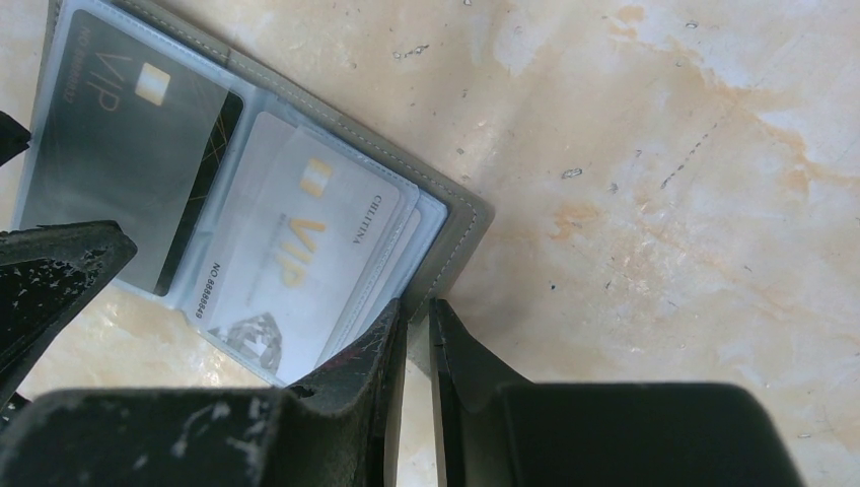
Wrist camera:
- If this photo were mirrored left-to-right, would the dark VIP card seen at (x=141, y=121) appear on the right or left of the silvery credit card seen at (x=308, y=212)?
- Right
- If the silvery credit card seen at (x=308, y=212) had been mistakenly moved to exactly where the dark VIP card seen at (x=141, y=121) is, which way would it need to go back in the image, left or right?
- Right
